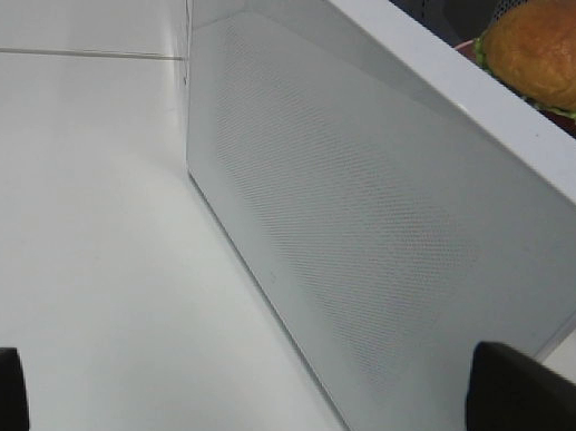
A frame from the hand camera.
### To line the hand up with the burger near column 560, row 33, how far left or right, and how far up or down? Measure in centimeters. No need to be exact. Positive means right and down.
+23, -7

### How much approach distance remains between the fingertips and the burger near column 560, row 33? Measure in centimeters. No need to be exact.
33

